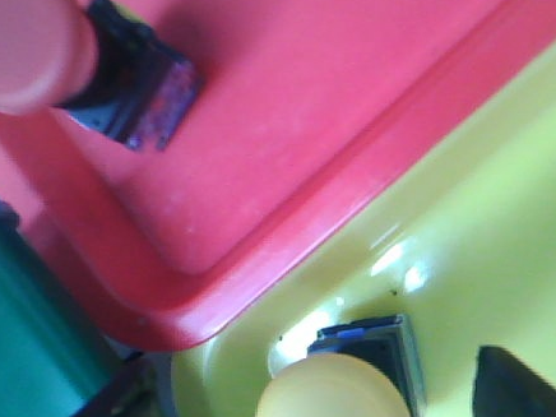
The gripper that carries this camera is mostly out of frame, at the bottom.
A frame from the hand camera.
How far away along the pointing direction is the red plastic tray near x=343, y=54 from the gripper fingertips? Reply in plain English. Along where the gripper points, the separation between its tips and the red plastic tray near x=343, y=54 is 13.0 centimetres.
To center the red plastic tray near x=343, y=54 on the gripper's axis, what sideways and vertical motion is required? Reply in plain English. The alignment correction needed for the red plastic tray near x=343, y=54 in the gripper's own frame is 0.8 centimetres right and 5.2 centimetres up.
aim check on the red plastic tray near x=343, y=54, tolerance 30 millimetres No.
